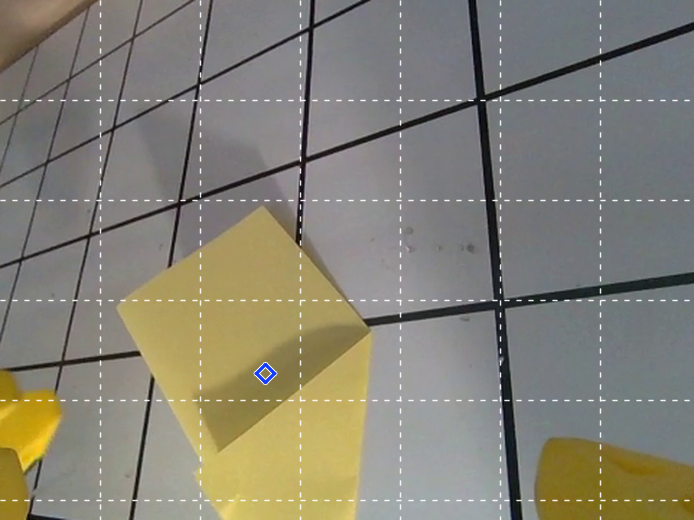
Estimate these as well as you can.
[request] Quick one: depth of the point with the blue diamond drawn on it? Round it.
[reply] 27 cm.
